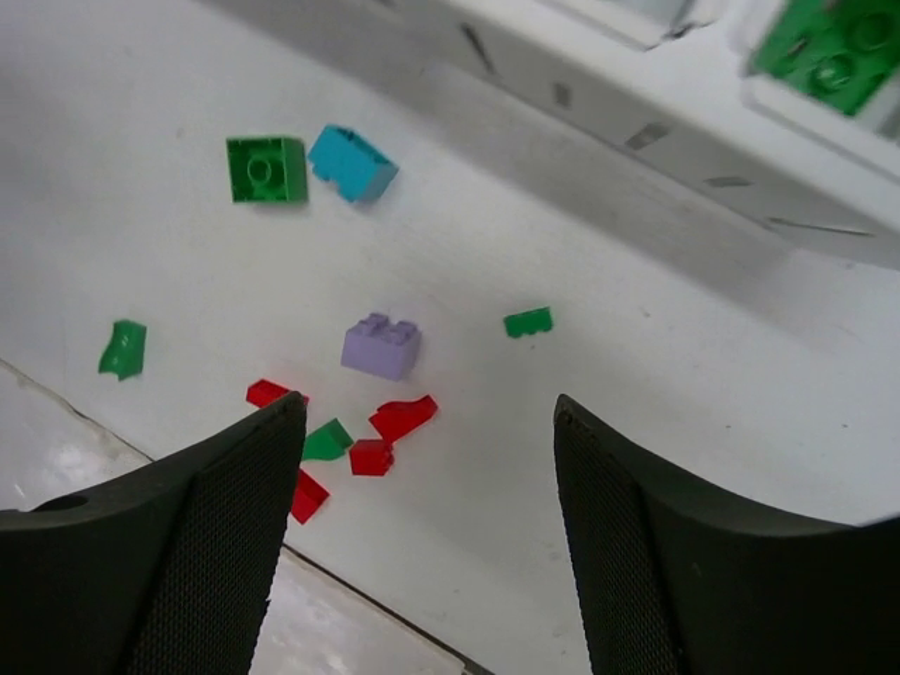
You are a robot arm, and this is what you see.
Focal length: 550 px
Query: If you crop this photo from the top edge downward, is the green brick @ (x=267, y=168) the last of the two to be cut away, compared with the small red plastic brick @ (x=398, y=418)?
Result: no
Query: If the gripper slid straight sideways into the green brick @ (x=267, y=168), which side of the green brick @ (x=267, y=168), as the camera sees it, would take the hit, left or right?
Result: right
